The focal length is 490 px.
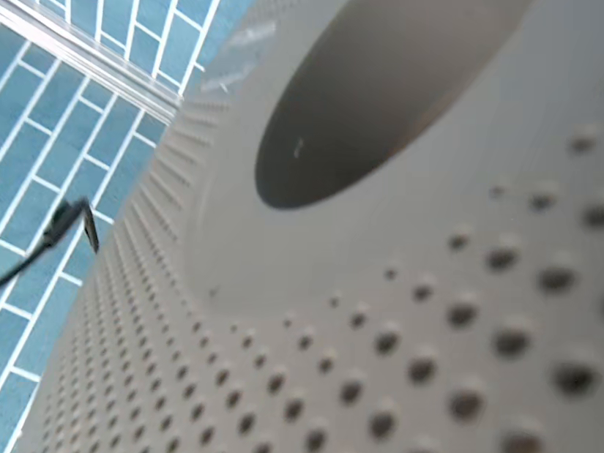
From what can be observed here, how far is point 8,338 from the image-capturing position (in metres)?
0.60

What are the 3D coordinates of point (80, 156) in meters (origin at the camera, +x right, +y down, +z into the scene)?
(-0.306, -0.083, 0.701)

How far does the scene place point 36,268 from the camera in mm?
638

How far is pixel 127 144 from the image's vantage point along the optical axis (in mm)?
734

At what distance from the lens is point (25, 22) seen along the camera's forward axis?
70.5 cm

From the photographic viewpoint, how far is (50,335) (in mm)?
623

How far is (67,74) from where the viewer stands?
0.73 m

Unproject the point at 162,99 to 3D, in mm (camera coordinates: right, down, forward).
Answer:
(-204, -165, 754)

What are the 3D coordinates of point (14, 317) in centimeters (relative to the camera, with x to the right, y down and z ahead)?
(-36.2, 11.1, 61.1)

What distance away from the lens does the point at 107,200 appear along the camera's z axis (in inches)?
27.58

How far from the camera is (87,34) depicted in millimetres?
722

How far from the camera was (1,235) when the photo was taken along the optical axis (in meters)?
0.63
